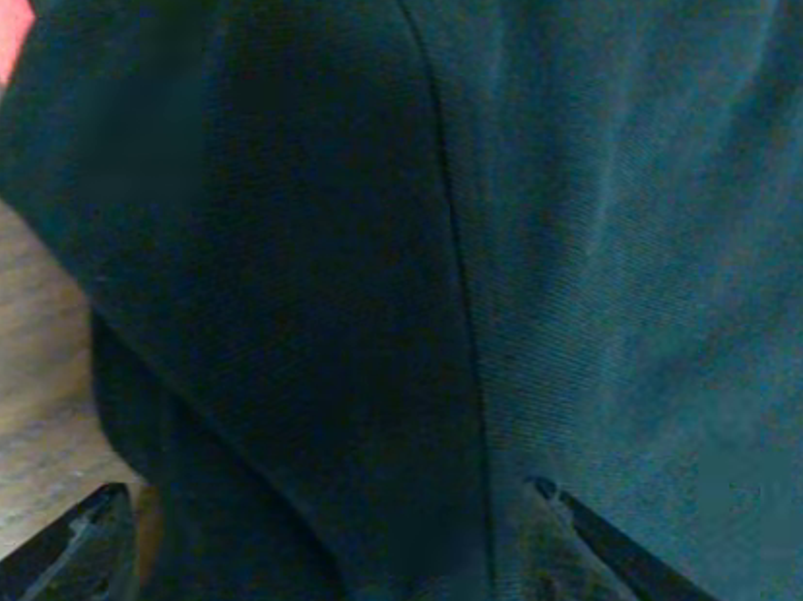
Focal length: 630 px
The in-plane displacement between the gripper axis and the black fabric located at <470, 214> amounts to 3cm right and 4cm up.
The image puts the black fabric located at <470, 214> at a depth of 11cm.
